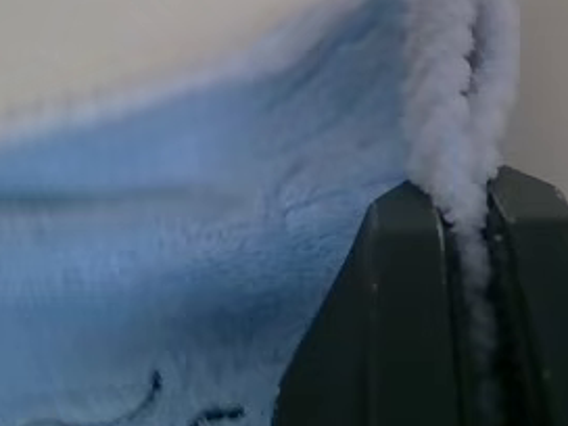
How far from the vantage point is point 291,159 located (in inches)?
4.24

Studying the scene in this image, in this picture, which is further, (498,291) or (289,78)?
(289,78)

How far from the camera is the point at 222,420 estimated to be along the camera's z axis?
0.104 meters

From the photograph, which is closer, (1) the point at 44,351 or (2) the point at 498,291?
(2) the point at 498,291

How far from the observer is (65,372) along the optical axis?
0.114 metres

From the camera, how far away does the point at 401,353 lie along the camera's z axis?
6.6 cm

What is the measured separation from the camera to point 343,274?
74 mm

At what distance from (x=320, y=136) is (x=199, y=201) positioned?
0.019m

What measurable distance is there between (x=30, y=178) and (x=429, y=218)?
70 mm

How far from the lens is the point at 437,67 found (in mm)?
89

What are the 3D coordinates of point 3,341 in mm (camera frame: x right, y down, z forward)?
(-38, 17, 120)

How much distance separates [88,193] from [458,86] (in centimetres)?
5.8

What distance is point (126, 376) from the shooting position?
110mm

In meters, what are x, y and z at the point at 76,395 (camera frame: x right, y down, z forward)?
(-0.027, 0.023, 0.113)

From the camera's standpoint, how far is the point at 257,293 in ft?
0.348

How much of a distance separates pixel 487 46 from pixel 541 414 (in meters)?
0.045

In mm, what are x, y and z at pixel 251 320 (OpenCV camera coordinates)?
(-4, 13, 106)

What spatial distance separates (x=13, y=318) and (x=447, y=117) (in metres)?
0.069

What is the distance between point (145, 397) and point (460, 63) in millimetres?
57

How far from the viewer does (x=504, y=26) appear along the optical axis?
92 millimetres

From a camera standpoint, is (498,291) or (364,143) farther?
(364,143)
